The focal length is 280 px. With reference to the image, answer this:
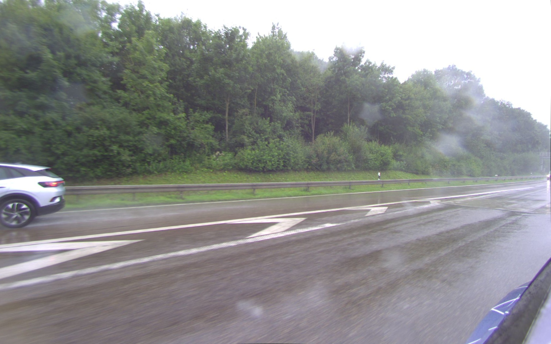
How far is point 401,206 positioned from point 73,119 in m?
16.6

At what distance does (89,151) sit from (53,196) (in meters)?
8.35

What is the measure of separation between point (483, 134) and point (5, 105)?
8674 centimetres

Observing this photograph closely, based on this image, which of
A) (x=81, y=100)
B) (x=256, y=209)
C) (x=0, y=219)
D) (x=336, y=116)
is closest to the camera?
(x=0, y=219)

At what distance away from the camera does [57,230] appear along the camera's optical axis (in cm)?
741

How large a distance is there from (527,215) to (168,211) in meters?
11.9

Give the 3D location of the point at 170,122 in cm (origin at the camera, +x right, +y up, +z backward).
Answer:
(-640, 282, -1801)

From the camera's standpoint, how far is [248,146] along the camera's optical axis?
74.3 feet

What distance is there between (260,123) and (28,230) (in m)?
18.0

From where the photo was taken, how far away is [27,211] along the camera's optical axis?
720cm

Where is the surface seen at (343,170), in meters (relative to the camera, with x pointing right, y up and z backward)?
(6.76, -0.13, -26.88)

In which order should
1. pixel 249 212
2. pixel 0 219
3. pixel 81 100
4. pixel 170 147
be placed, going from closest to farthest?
1. pixel 0 219
2. pixel 249 212
3. pixel 81 100
4. pixel 170 147

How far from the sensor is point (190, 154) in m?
19.6

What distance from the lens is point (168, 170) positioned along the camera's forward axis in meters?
18.1

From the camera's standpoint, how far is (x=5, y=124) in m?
12.9

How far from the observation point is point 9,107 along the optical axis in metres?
13.6

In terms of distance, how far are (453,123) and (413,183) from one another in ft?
114

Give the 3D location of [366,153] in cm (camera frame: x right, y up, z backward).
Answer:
(959, 152, -2877)

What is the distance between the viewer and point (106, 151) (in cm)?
1618

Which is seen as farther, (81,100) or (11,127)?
(81,100)

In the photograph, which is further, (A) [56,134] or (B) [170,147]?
(B) [170,147]

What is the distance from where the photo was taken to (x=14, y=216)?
7.06m

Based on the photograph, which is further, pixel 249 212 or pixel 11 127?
pixel 11 127
